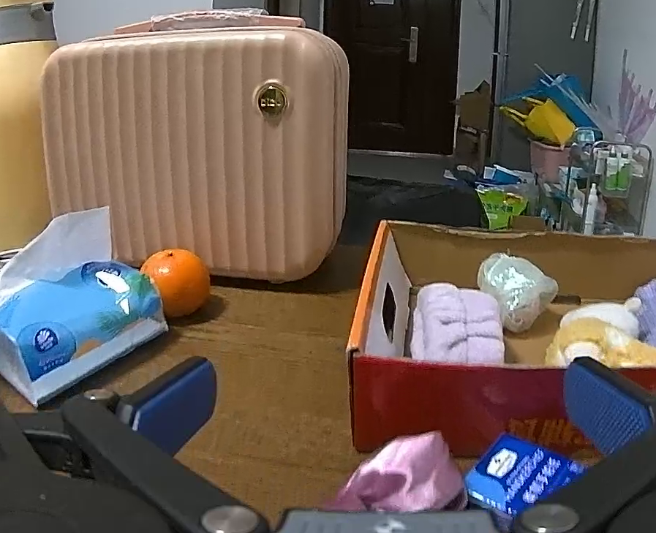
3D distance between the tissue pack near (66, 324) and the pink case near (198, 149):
20 centimetres
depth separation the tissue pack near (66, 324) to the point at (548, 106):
205 centimetres
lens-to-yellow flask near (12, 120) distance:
52 centimetres
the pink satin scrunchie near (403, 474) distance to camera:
22 centimetres
